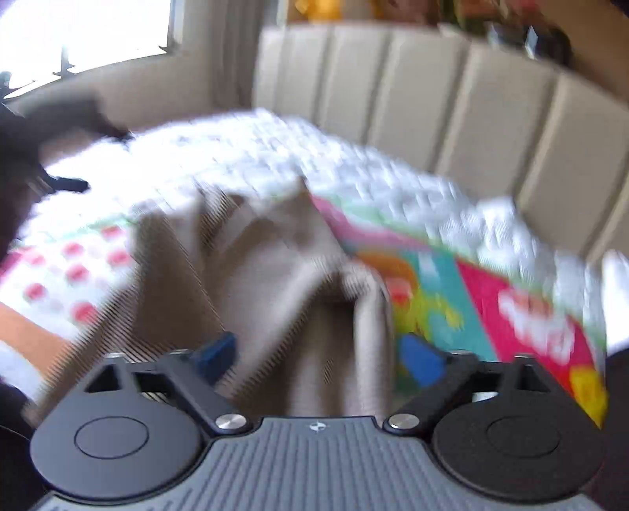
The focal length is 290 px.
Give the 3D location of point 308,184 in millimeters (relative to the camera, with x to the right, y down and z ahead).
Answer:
(-15, -141, 491)

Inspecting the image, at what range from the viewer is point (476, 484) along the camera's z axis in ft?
0.113

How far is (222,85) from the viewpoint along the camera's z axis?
1429 mm

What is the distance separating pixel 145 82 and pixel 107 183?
1.221m

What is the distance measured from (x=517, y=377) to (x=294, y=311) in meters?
0.170

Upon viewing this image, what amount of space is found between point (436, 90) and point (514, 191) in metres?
0.257

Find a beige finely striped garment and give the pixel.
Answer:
[276, 275]

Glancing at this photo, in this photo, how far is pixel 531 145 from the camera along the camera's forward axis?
393mm

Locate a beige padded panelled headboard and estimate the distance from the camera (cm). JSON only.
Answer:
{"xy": [431, 109], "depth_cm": 51.6}

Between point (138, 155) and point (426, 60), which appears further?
point (138, 155)

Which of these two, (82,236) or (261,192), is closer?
(82,236)

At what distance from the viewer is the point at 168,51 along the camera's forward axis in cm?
117.5

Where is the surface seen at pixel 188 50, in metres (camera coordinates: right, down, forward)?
(-0.730, -1.225, 1.206)

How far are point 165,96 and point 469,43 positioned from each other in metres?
1.546

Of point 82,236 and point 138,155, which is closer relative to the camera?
point 82,236

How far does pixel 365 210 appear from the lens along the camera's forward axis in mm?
439

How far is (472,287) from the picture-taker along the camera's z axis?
313 millimetres

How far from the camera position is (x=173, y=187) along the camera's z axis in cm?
44.8

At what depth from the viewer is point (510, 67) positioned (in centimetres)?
35.9
